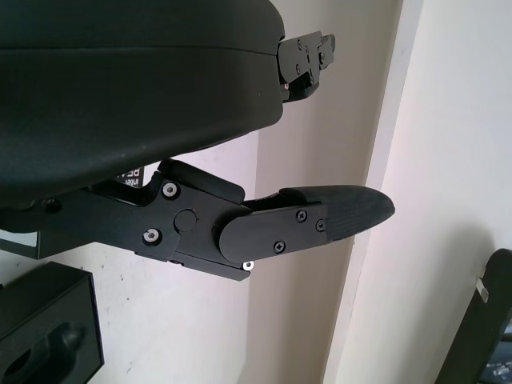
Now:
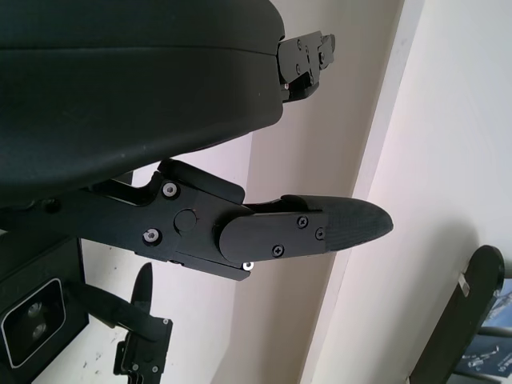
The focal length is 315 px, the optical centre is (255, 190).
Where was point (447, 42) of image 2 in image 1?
[448, 48]
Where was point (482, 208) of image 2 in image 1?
[495, 211]
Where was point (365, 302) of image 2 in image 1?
[381, 312]
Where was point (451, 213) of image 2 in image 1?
[464, 217]
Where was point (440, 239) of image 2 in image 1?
[454, 244]
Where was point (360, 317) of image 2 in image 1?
[377, 326]
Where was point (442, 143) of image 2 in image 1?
[449, 148]
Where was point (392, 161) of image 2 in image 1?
[399, 168]
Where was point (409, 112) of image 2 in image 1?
[413, 119]
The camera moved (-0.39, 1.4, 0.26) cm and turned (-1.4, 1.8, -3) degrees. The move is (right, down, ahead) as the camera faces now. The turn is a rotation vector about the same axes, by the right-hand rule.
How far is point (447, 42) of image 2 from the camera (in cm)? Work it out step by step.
In image 1: (448, 48)
Lens distortion: small
Corrected for the turn = (448, 48) rotated by (1.4, -1.8, 3) degrees = (444, 51)
Disparity in y = 51 - 42 = 9 px, too small to triangulate
Depth by eye ≈ 52.6 cm
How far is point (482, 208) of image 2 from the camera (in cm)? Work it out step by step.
In image 1: (495, 211)
Lens distortion: small
Corrected for the turn = (495, 211) rotated by (1.4, -1.8, 3) degrees = (478, 215)
Disparity in y = 215 - 208 = 7 px, too small to triangulate
Depth by eye ≈ 62.7 cm
